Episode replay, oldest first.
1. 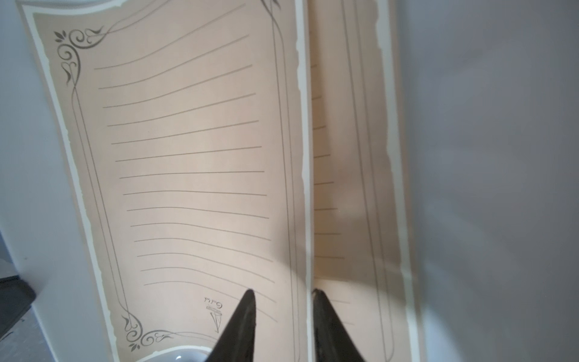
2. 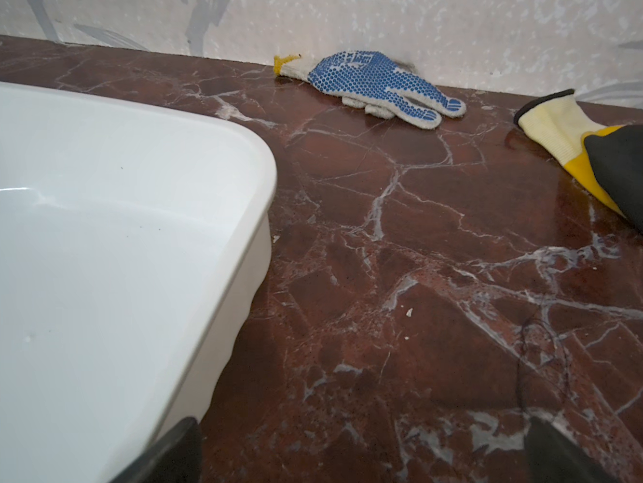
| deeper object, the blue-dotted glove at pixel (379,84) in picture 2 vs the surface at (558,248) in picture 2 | the blue-dotted glove at pixel (379,84) in picture 2 |
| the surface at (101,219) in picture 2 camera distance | 23.5 centimetres |
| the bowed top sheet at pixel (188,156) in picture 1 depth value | 12.5 centimetres |
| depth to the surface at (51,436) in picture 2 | 16.1 centimetres |
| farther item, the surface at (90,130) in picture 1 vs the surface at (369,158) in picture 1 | the surface at (90,130) in picture 1 |
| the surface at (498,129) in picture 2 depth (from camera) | 30.5 centimetres |
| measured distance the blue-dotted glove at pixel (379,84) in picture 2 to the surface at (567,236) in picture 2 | 22.2 centimetres |
